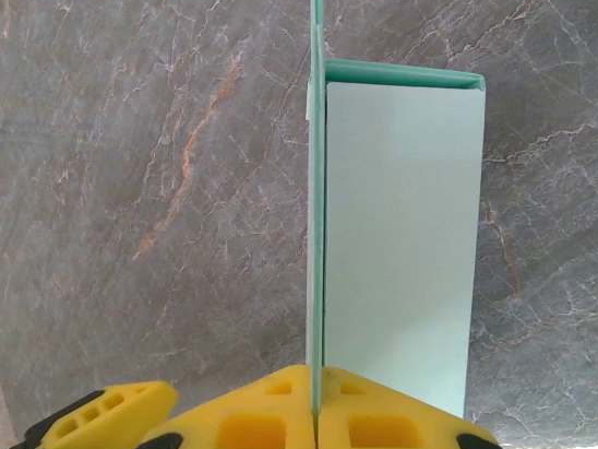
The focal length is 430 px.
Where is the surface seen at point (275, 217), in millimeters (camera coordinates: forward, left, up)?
(250, 13, 4)

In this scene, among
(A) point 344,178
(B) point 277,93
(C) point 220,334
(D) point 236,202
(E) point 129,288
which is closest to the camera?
(A) point 344,178

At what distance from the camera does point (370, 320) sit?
13.1 cm

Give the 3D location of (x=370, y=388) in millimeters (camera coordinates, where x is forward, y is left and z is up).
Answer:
(79, -13, -30)

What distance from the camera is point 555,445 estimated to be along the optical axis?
0.567 ft

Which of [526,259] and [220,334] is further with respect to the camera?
[220,334]

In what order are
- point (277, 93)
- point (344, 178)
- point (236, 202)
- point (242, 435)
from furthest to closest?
point (236, 202), point (277, 93), point (344, 178), point (242, 435)

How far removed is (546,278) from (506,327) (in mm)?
27

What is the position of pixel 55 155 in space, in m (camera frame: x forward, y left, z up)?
(0.396, 0.222, 0.063)

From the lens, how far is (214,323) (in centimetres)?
29.2

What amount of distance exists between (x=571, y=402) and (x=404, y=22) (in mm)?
178

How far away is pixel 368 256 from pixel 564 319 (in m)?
0.099

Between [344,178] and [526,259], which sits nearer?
[344,178]

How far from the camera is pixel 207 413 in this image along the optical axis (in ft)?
0.232

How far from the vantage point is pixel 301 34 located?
0.739 ft

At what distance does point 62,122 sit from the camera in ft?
1.252

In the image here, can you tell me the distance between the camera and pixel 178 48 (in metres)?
0.283

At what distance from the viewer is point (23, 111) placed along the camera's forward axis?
42.5cm

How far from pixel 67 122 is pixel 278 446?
38.5 cm

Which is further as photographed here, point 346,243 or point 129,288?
point 129,288

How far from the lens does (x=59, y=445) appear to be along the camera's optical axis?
20.8 centimetres

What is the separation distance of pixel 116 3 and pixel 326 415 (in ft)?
1.127

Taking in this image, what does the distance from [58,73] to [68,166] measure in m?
0.080
